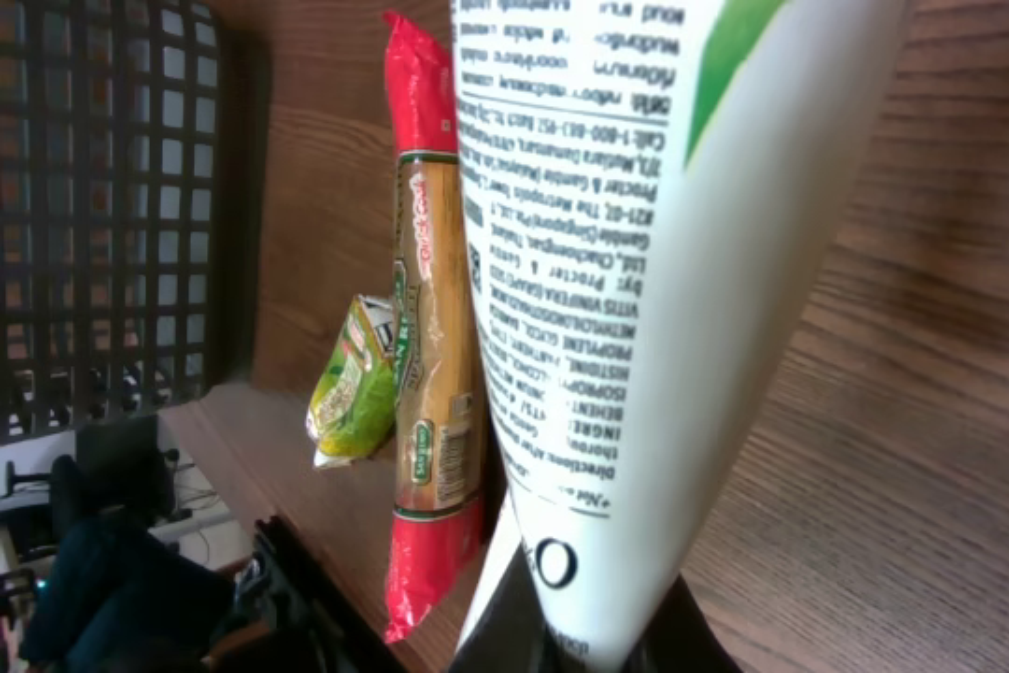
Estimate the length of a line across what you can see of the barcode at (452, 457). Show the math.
True size ≈ 4.0 cm
Opposite edges: (451, 504), (454, 427)
Size in the image = √((454 - 451)² + (504 - 427)²) = 77 px
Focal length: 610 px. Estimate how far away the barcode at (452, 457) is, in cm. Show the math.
Depth = focal length · true size / size in the image = 610 · 4.0 / 77 = 31.7 cm
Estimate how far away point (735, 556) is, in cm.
25.5
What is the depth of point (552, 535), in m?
0.060
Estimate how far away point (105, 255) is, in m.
0.463
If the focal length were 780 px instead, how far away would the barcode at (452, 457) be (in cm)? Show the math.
Depth = focal length · true size / size in the image = 780 · 4.0 / 77 = 40.5 cm
